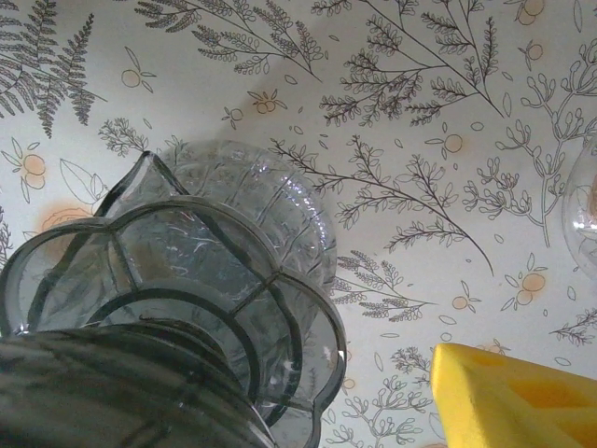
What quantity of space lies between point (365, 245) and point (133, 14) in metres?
0.157

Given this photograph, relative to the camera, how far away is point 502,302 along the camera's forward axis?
0.679 ft

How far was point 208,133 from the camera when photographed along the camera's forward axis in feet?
0.588

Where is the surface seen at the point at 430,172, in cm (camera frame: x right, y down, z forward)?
(6.6, -2.6, 18.6)

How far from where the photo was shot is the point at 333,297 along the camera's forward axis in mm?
204

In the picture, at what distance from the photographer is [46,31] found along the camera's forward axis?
16.5 cm

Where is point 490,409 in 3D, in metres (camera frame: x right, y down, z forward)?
(0.035, 0.035, 0.068)

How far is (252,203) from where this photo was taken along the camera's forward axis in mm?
185

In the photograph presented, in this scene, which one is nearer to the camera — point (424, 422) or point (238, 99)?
point (238, 99)

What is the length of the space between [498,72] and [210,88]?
0.139 meters

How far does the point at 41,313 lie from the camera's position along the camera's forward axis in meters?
0.095

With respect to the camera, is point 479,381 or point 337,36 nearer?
point 479,381

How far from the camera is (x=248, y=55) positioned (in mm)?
170

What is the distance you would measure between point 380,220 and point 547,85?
4.08 inches

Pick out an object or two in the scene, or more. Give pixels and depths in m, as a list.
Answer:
- dripper (187, 281): 0.093 m
- worktop (420, 93): 0.176 m

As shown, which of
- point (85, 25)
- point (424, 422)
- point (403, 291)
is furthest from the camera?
point (424, 422)

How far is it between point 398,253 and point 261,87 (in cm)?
11.1

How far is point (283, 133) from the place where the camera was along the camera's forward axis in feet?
0.589
